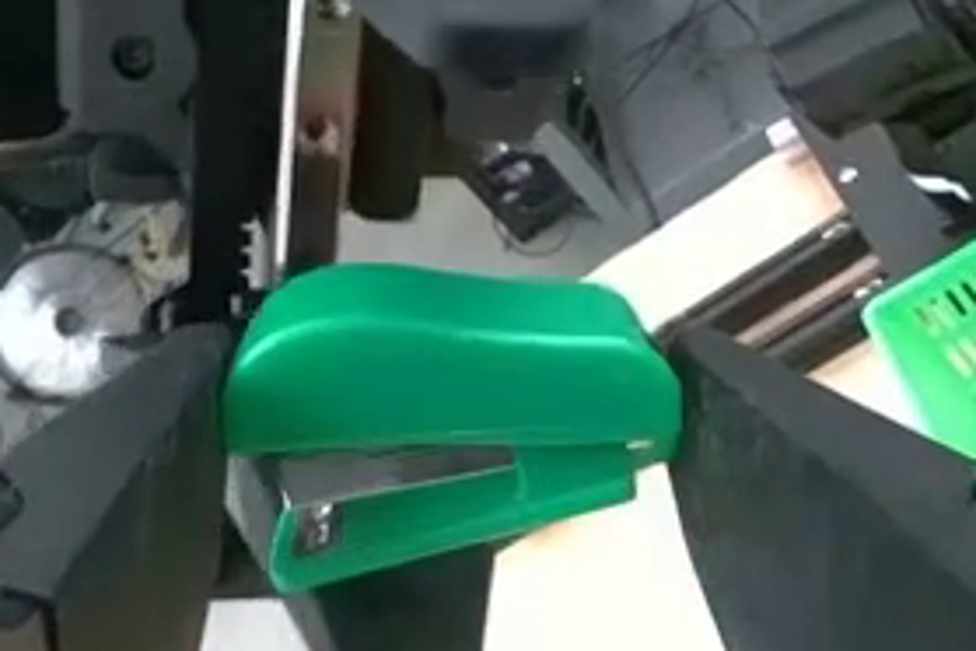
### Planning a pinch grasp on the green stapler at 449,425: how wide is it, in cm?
The true width of the green stapler at 449,425 is 2.4 centimeters.

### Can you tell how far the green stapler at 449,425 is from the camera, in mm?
The camera is separated from the green stapler at 449,425 by 92 millimeters.

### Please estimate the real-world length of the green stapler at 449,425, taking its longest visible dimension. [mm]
The overall length of the green stapler at 449,425 works out to 35 millimeters.

